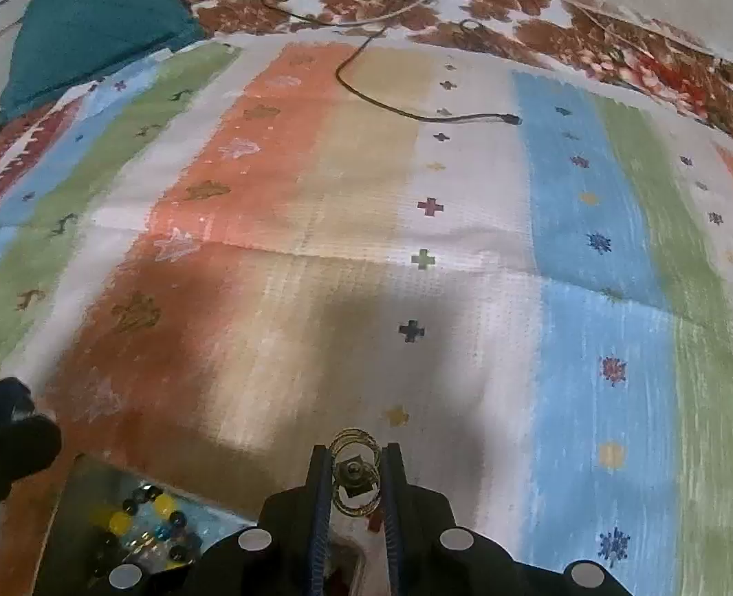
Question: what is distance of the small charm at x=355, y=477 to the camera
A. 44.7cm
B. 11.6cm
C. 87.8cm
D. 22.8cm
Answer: B.

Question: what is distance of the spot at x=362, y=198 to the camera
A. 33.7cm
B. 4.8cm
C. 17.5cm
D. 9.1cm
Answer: A.

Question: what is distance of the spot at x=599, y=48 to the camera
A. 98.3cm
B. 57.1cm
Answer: B.

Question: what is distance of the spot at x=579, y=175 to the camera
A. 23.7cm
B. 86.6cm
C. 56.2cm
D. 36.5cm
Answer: D.

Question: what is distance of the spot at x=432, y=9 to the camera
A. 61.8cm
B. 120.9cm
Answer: A.

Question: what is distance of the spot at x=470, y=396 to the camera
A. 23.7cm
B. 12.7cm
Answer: A.

